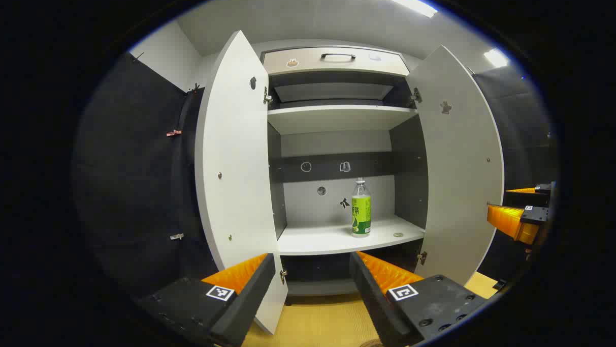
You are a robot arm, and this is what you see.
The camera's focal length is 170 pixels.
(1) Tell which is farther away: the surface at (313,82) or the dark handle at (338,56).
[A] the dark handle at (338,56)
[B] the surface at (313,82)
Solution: [B] the surface at (313,82)
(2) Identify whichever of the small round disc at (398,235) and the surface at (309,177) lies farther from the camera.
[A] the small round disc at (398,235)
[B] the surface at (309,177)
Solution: [B] the surface at (309,177)
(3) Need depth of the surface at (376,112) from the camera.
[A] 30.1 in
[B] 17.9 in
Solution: [B] 17.9 in
